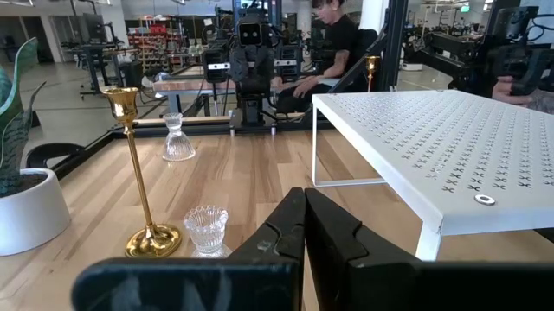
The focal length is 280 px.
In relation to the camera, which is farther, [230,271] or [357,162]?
[357,162]

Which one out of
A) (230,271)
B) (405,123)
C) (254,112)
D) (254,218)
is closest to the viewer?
(230,271)

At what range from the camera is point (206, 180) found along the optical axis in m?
0.52

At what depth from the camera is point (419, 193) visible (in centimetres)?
16.1

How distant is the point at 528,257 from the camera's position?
1.058ft

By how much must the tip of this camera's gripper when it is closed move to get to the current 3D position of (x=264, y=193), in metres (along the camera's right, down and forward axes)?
(-0.034, 0.042, 0.360)

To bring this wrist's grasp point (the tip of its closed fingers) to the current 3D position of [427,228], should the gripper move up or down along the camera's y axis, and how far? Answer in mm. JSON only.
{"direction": "down", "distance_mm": 22}

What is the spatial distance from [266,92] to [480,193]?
2.057 ft

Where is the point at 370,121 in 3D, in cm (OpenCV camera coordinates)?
(9.7, -3.9, 29.7)

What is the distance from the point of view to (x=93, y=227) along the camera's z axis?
1.284 ft

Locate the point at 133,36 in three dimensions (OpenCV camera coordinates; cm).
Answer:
(-183.3, -153.1, 350.4)

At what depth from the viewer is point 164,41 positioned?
351.4 cm

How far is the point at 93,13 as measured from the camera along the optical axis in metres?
3.39

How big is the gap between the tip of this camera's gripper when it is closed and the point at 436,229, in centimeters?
8.4

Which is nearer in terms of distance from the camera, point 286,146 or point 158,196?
point 158,196

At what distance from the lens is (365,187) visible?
18.97 inches

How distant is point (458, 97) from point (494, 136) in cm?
18.1

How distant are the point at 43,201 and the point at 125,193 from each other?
0.424ft

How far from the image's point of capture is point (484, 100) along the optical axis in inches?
15.15

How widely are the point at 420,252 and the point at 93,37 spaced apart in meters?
4.38

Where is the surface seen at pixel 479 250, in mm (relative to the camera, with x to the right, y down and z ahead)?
(240, 111, 333)

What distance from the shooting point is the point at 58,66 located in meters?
3.54

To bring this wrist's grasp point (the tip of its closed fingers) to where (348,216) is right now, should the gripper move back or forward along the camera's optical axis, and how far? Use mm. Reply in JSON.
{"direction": "back", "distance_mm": 30}

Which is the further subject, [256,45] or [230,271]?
[256,45]

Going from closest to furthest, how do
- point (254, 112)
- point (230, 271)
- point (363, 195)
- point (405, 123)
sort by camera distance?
point (230, 271) → point (405, 123) → point (363, 195) → point (254, 112)

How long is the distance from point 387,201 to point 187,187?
34.0cm

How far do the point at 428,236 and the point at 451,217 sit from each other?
2.2cm
